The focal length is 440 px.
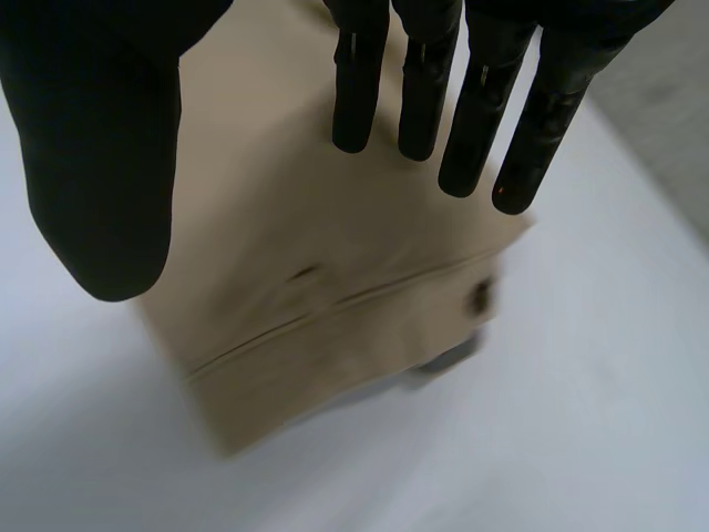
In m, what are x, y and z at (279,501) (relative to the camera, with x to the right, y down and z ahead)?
(-0.033, 0.110, 0.200)

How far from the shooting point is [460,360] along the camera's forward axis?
29.1 cm

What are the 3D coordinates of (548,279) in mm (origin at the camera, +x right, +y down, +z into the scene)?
(173, 15, 380)

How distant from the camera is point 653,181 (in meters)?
0.62

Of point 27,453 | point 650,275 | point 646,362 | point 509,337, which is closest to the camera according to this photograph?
point 27,453

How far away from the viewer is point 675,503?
32.7 centimetres

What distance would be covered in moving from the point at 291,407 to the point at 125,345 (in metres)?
0.08

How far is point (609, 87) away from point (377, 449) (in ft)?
2.09

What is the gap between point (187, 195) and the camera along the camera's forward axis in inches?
9.75

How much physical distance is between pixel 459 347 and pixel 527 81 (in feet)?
1.38

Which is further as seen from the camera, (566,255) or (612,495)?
(566,255)

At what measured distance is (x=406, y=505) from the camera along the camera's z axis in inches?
8.99

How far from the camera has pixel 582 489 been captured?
29.0 cm

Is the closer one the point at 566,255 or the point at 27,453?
the point at 27,453

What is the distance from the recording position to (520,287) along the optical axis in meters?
0.36

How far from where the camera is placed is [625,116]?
623 millimetres
